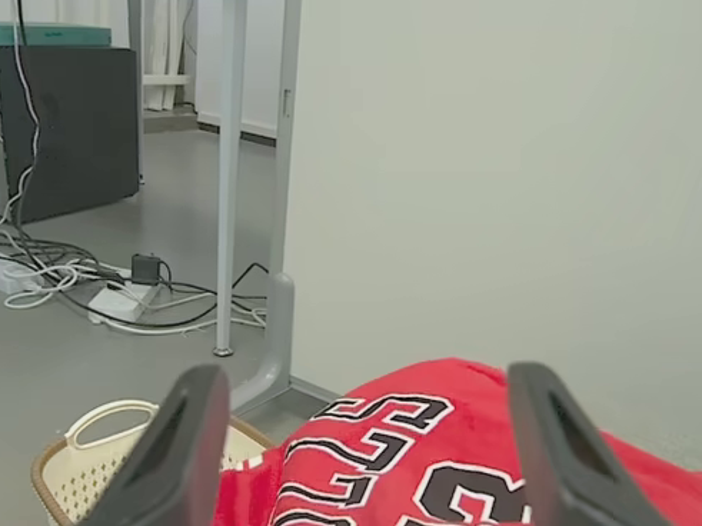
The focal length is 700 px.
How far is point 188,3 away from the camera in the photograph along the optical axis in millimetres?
3234

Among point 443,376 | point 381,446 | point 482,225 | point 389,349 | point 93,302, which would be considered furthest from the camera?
point 93,302

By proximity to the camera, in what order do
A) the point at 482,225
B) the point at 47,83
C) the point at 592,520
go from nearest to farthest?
1. the point at 592,520
2. the point at 482,225
3. the point at 47,83

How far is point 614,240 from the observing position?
0.771m

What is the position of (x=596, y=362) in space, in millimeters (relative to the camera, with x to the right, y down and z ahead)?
(292, 117, 809)

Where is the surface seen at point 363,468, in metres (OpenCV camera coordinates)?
(0.006, 0.088, 0.293)

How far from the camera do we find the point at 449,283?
35.05 inches

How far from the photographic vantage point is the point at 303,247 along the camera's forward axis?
3.280 feet

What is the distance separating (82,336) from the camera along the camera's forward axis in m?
1.269

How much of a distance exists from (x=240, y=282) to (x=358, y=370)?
655mm

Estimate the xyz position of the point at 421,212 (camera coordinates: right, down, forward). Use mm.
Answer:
(90, -63, 890)

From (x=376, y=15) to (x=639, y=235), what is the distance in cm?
40.1

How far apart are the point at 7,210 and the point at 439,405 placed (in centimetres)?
168.3

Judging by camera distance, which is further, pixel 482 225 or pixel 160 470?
pixel 482 225

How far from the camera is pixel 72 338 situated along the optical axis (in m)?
1.266

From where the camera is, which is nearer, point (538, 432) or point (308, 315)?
point (538, 432)

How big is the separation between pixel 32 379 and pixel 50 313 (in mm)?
261

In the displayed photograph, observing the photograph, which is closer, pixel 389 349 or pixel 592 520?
pixel 592 520

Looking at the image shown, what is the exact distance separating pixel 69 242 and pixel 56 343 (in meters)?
0.573

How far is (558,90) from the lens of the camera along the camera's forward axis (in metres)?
0.770

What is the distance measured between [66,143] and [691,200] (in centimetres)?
160.4

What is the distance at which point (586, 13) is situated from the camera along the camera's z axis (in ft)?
2.425

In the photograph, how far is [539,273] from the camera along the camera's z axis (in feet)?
2.706
